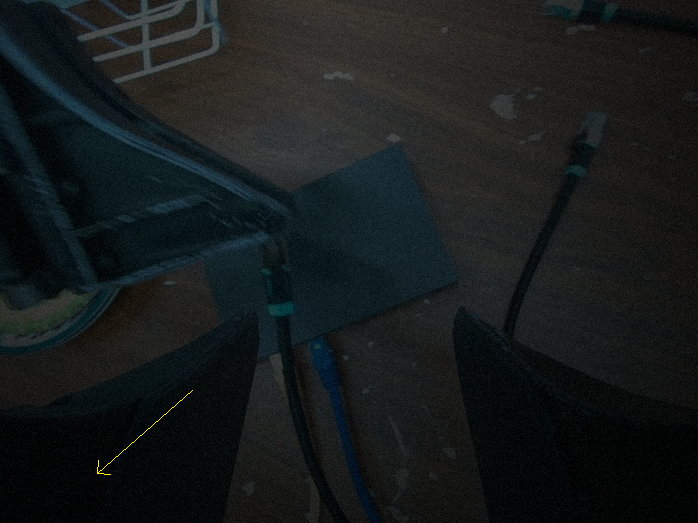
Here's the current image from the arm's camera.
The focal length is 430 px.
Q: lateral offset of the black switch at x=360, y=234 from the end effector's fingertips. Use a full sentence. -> The lateral move that lines the hand up with the black switch at x=360, y=234 is 0.003 m to the right.
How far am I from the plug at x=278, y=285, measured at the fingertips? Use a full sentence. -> The separation between the fingertips and the plug at x=278, y=285 measures 0.052 m.
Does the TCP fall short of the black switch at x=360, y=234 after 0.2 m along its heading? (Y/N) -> N
